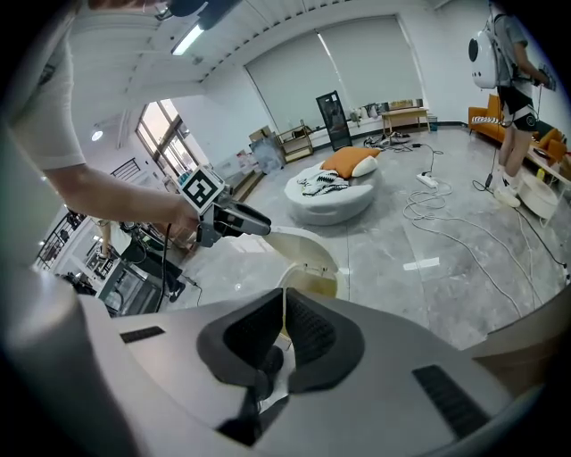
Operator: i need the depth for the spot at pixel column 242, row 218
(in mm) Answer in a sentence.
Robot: It's roughly 259 mm from the lens.
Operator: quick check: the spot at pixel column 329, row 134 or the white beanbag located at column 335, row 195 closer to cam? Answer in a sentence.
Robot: The white beanbag located at column 335, row 195 is closer.
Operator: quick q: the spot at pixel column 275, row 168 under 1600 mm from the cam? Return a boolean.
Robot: false
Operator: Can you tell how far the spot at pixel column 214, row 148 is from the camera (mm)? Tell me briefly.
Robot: Roughly 3468 mm from the viewpoint.
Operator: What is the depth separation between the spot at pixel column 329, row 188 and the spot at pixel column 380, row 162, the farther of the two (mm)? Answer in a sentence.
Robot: The spot at pixel column 380, row 162 is 473 mm farther back.
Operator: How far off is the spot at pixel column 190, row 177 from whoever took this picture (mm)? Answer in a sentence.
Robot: That's 208 mm.
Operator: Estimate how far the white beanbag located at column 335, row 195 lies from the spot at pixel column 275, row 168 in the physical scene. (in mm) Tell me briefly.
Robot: About 2399 mm.
